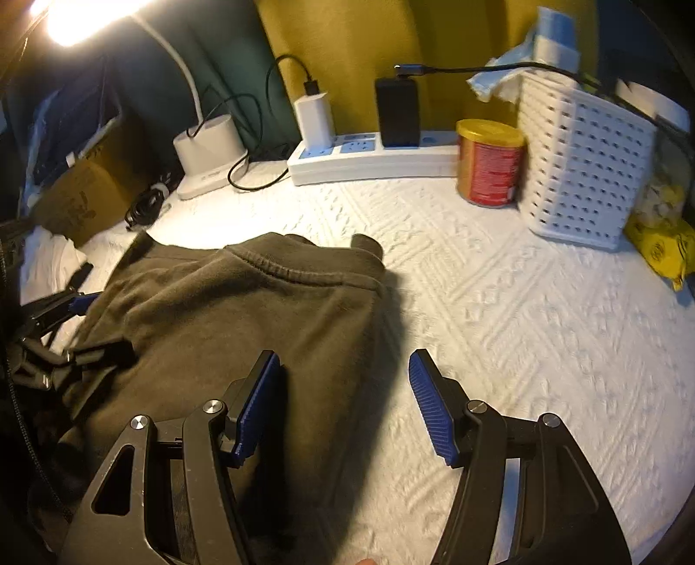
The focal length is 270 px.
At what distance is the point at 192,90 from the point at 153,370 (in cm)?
32.8

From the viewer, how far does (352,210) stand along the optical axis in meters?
0.214

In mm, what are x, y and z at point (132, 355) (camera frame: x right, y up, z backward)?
(-136, -46, -127)

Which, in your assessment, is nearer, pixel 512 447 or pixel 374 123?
pixel 512 447

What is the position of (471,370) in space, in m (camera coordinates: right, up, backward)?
(0.062, -0.042, -0.115)

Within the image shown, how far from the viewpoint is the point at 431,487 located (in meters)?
0.084

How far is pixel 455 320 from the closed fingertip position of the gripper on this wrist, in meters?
0.061

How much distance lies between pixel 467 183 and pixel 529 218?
0.059 m

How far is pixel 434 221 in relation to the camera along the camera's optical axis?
0.188 m

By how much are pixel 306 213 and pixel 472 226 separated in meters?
0.135

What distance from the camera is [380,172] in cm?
23.5

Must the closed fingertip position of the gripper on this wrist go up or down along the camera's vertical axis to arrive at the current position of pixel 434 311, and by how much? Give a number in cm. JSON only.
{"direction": "up", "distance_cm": 2.1}

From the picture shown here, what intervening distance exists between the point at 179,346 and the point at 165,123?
1.194ft

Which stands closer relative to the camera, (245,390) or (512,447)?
(512,447)

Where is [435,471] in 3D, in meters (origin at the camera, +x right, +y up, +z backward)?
(0.039, -0.079, -0.088)

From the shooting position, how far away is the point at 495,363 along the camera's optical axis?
0.113 meters

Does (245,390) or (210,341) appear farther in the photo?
(210,341)

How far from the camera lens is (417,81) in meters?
0.197

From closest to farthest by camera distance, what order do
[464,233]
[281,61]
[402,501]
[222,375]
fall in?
1. [402,501]
2. [222,375]
3. [464,233]
4. [281,61]

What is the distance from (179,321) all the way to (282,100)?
27.0 cm

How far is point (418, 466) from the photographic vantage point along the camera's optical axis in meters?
0.091

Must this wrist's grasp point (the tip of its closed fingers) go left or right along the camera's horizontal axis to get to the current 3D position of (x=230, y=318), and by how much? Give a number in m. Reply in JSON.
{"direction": "left", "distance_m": 0.063}

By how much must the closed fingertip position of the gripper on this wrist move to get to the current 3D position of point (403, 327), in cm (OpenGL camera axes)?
(3.0, 1.4, -0.8)

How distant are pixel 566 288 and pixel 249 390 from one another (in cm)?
18.4

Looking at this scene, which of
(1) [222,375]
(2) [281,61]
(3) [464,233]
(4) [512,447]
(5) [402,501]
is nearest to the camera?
(4) [512,447]

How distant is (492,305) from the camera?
13.5 centimetres

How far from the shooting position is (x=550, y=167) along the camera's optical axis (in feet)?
0.404
